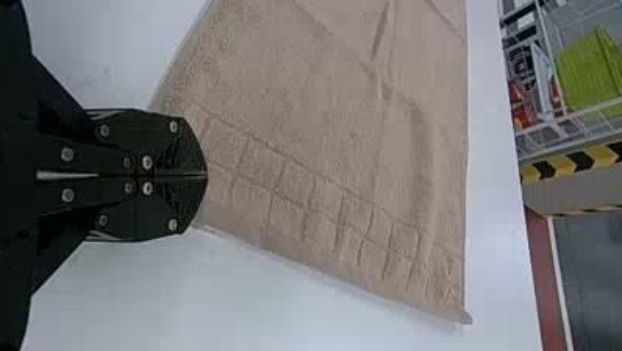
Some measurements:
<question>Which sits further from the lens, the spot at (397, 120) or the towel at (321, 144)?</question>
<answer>spot at (397, 120)</answer>
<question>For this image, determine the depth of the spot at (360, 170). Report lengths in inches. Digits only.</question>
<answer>12.0</answer>
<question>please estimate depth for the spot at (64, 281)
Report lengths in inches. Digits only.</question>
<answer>6.6</answer>
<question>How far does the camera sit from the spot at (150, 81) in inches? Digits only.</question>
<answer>8.6</answer>
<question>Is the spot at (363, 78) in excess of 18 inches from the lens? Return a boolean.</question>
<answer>False</answer>
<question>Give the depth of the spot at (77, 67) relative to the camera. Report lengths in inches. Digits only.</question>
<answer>7.7</answer>
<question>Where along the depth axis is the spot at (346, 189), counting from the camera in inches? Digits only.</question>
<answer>11.3</answer>
